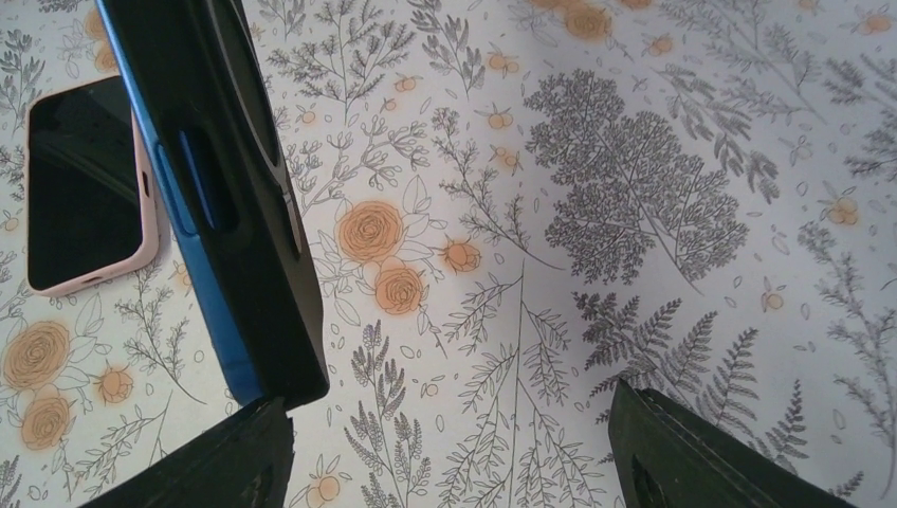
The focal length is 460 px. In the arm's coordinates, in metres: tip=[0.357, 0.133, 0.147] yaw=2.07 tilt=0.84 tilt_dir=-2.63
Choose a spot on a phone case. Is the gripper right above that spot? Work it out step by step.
Phone case: at (191, 74)
Spot straight below the gripper: (470, 435)
Offset right in the image ~ -0.044 m
Offset up in the image ~ 0.053 m
Image right, in the arm's axes = (cos(yaw), sin(yaw)) = (cos(2.07), sin(2.07)) = (-0.479, 0.878)
Image up, in the arm's axes = (-sin(yaw), cos(yaw)) = (-0.878, -0.479)
Move = offset right * image right + offset up * image up = -0.044 * (-0.479, 0.878) + 0.053 * (-0.878, -0.479) = (-0.025, -0.064) m
New position = tip + move = (0.357, 0.133) + (-0.025, -0.064) = (0.332, 0.069) m
Length of the move = sqrt((-0.025)**2 + (-0.064)**2) = 0.069 m
Lined up (within 0.02 m)? 0.069 >= 0.02, so no
